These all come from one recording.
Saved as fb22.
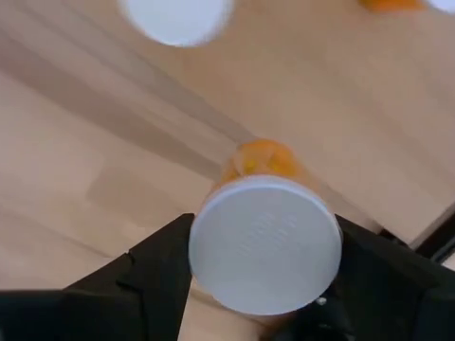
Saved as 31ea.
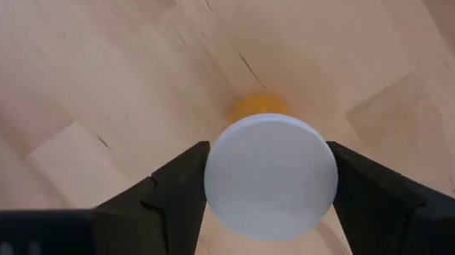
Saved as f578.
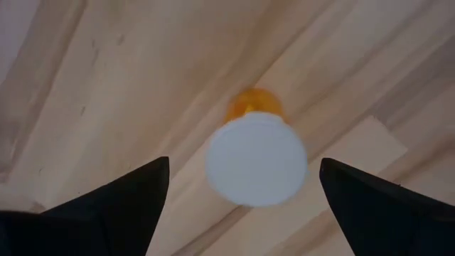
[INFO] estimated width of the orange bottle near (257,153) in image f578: 4.2 cm.
